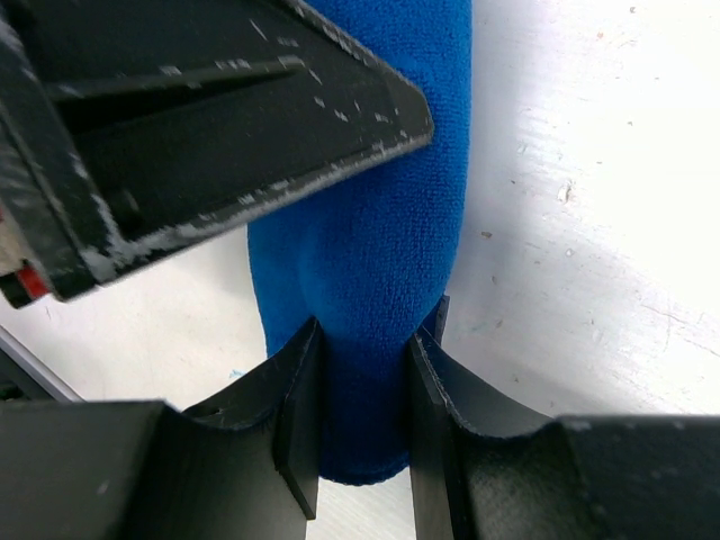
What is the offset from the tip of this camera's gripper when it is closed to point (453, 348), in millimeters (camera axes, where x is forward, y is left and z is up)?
(16, -33, -9)

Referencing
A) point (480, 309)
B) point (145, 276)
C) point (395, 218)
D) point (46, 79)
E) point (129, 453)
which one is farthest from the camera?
point (145, 276)

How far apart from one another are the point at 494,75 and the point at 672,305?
0.09m

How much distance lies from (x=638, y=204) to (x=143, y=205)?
0.14 meters

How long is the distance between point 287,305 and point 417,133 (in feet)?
0.22

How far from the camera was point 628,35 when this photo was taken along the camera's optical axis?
133 mm

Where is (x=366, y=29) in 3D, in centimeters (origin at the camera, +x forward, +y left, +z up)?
(10.6, 0.1, 6.0)

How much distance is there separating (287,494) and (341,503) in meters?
0.14

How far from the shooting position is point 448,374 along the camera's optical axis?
96 millimetres

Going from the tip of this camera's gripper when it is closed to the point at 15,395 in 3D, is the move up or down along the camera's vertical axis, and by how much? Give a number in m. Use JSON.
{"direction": "down", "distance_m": 0.059}

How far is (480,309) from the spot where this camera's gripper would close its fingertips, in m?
0.04

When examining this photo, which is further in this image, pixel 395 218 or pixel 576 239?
pixel 576 239

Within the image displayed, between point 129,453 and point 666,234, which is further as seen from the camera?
point 666,234

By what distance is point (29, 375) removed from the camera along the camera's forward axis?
29.4 cm

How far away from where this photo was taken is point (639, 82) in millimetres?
133

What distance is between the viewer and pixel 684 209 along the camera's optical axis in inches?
5.13

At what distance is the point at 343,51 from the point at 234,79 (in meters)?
0.03

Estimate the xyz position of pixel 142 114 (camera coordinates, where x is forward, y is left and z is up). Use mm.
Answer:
(70, 36, 26)

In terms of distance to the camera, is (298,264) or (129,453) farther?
(298,264)

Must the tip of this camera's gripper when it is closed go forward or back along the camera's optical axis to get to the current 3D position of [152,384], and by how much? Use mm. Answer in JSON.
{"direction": "forward", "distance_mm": 95}

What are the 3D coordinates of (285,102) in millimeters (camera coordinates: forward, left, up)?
(84, 16, 33)

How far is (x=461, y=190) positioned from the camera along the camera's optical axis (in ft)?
0.39

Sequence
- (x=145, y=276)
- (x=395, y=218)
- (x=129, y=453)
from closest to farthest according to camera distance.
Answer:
1. (x=129, y=453)
2. (x=395, y=218)
3. (x=145, y=276)

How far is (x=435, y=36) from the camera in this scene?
0.363 ft

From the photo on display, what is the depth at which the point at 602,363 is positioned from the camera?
0.469 ft

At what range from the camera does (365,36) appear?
0.348 ft

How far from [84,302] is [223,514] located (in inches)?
10.56
